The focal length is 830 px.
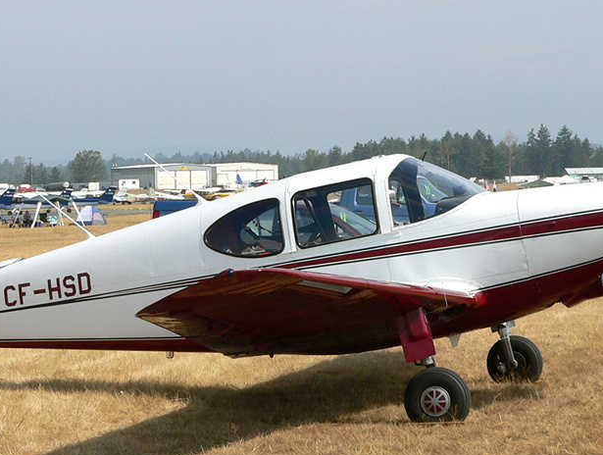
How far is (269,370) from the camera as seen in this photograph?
30.4ft

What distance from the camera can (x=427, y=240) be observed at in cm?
687

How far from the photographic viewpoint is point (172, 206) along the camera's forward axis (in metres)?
45.1

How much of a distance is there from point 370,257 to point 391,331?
654mm

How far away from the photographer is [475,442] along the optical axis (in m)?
5.97

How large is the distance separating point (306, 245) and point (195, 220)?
1098 millimetres

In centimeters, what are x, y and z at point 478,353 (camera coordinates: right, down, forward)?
(201, 143, 949)

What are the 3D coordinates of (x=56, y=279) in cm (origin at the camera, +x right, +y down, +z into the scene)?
(-238, 51, 795)

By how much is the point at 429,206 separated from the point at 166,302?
246 centimetres

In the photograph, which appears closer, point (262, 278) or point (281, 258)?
point (262, 278)

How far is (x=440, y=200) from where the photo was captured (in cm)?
705

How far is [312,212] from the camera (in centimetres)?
708

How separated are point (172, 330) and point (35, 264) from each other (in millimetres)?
2110

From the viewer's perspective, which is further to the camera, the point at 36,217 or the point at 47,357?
the point at 36,217

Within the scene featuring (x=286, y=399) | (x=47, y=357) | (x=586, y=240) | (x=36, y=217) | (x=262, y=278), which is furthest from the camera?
(x=36, y=217)

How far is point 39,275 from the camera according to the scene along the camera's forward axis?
805cm

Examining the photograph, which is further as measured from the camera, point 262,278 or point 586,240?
point 586,240

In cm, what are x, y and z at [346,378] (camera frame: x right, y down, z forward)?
(47, 159, 871)

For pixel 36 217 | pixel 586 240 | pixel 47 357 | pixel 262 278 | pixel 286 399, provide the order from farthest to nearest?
pixel 36 217 > pixel 47 357 > pixel 286 399 > pixel 586 240 > pixel 262 278

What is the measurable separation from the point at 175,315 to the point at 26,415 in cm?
225

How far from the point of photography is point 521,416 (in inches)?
261

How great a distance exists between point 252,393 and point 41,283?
235cm

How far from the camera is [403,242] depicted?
689 cm
